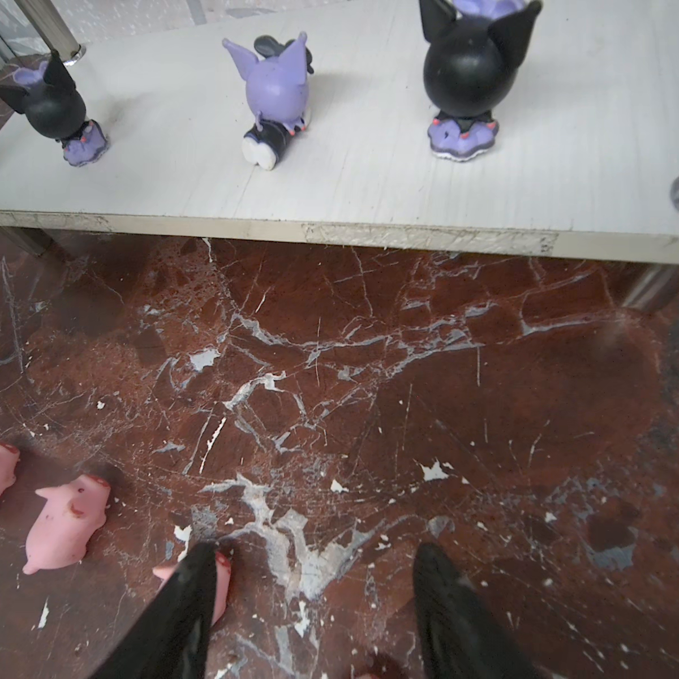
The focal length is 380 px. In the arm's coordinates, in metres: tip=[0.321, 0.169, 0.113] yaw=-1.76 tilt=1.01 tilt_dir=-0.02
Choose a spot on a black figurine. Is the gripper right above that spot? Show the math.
Black figurine: at (46, 97)
Going straight down, the gripper lands at: (367, 569)
Error right in the picture ≈ -0.169 m
Error up in the picture ≈ 0.238 m
Picture right, in the arm's axes = (cos(yaw), sin(yaw)) = (cos(-1.76), sin(-1.76)) = (-0.188, -0.982)
Picture up, in the arm's axes = (-sin(yaw), cos(yaw)) = (0.982, -0.188)
Move = error right * picture right + error up * picture up = -0.169 * (-0.188, -0.982) + 0.238 * (0.982, -0.188) = (0.265, 0.121) m
Goal = tip + move = (0.321, 0.169) + (0.265, 0.121) = (0.586, 0.290) m
Distance to move = sqrt(0.265^2 + 0.121^2) = 0.291 m
Lined up (within 0.02 m)? 0.291 >= 0.02, so no
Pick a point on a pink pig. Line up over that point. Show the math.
Pink pig: at (72, 515)
Going straight down, the gripper lands at: (367, 569)
Error right in the picture ≈ -0.151 m
Error up in the picture ≈ 0.023 m
Picture right, in the arm's axes = (cos(yaw), sin(yaw)) = (cos(-1.76), sin(-1.76)) = (-0.188, -0.982)
Picture up, in the arm's axes = (-sin(yaw), cos(yaw)) = (0.982, -0.188)
Move = error right * picture right + error up * picture up = -0.151 * (-0.188, -0.982) + 0.023 * (0.982, -0.188) = (0.051, 0.144) m
Goal = tip + move = (0.321, 0.169) + (0.051, 0.144) = (0.372, 0.313) m
Distance to move = sqrt(0.051^2 + 0.144^2) = 0.153 m
Lined up already (within 0.02 m)? 0.153 >= 0.02, so no
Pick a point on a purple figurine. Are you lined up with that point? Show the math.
Purple figurine: at (276, 78)
Going straight down, the gripper lands at: (367, 569)
Error right in the picture ≈ -0.019 m
Error up in the picture ≈ 0.207 m
Picture right, in the arm's axes = (cos(yaw), sin(yaw)) = (cos(-1.76), sin(-1.76)) = (-0.188, -0.982)
Picture up, in the arm's axes = (-sin(yaw), cos(yaw)) = (0.982, -0.188)
Move = error right * picture right + error up * picture up = -0.019 * (-0.188, -0.982) + 0.207 * (0.982, -0.188) = (0.207, -0.020) m
Goal = tip + move = (0.321, 0.169) + (0.207, -0.020) = (0.528, 0.149) m
Distance to move = sqrt(0.207^2 + (-0.020)^2) = 0.208 m
Lined up (within 0.02 m)? 0.208 >= 0.02, so no
